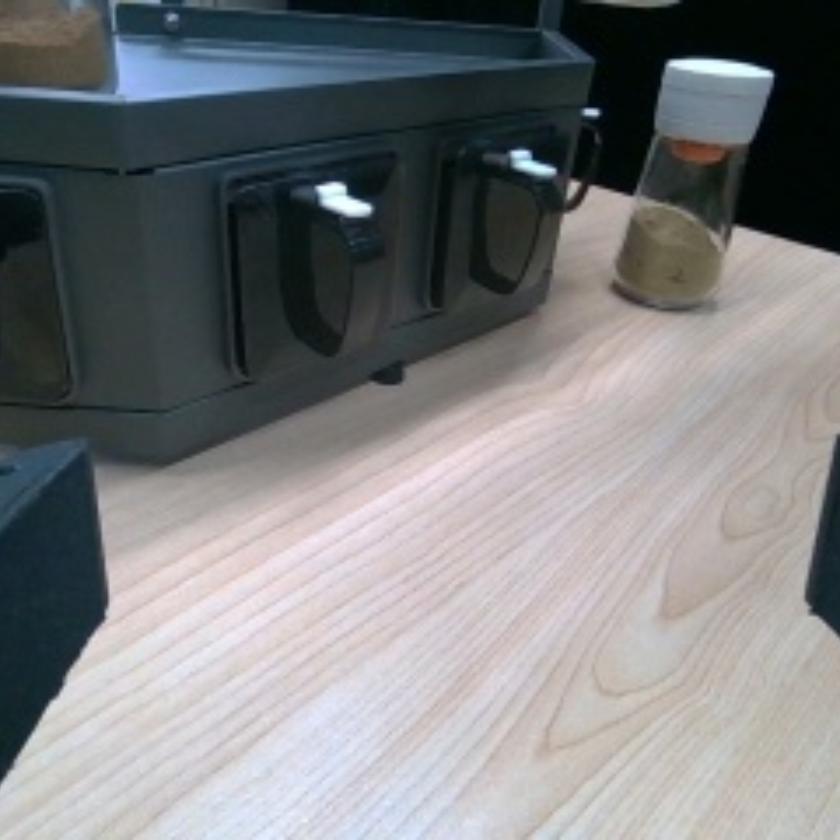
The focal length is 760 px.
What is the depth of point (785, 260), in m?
0.675
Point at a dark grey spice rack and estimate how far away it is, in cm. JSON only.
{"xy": [155, 120], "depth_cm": 27.4}
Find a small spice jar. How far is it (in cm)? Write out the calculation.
Pixel: (687, 187)
Opposite edges: (659, 305), (722, 61)
Apparent size = sqrt((722 - 659)^2 + (305 - 61)^2) = 252 px
True size: about 16.2 cm
Depth = focal length * true size / apparent size = 760 * 16.2 / 252 = 48.9 cm
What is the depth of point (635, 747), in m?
0.239
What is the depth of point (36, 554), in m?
0.078
